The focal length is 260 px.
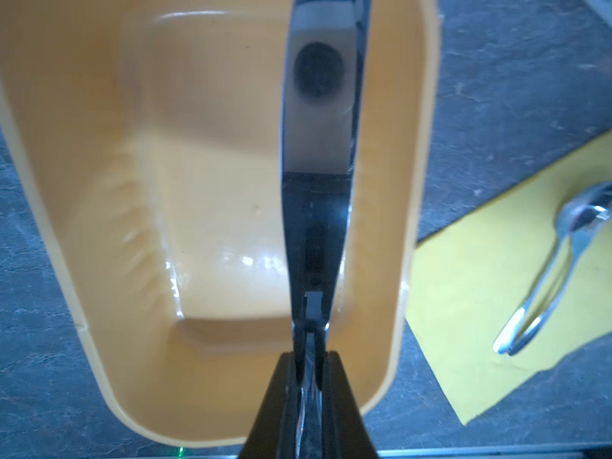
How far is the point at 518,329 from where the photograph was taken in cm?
24.5

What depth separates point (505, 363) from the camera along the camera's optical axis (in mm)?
260

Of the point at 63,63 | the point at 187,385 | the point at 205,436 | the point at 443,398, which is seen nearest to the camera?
the point at 63,63

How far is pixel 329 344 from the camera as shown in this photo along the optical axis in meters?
0.22

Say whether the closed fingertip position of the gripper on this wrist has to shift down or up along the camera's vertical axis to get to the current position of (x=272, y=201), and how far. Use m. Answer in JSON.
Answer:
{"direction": "up", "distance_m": 0.067}

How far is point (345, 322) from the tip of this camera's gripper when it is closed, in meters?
0.12

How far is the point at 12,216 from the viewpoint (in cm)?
16.6

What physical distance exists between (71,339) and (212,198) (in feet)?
0.52

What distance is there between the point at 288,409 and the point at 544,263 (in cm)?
26.1

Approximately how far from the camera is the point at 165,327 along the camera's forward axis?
193 mm

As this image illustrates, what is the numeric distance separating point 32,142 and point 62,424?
25.3cm

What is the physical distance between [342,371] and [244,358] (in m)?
0.14

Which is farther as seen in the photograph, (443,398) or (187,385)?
(443,398)

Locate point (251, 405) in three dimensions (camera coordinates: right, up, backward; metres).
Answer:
(-0.037, -0.111, -0.176)

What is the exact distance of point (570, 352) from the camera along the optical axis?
10.43 inches

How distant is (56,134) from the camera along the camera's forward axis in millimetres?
114

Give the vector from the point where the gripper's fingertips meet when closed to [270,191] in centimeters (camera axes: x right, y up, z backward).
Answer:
(-2.4, 7.3, -7.9)

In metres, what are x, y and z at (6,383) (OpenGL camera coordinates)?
(-0.239, -0.115, -0.210)

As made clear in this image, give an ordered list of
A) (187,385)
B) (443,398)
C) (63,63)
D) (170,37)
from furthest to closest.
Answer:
(443,398) → (187,385) → (170,37) → (63,63)

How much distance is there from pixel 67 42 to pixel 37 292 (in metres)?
0.16

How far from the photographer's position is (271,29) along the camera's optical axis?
142 millimetres

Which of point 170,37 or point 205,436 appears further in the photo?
point 205,436

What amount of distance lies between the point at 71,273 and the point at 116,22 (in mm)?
121

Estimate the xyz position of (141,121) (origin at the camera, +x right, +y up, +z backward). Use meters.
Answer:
(-0.098, 0.061, -0.152)

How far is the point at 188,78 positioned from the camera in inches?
5.77

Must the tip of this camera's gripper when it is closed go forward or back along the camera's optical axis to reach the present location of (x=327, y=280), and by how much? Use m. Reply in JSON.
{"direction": "back", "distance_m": 0.024}

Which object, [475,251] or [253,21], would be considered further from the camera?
[475,251]
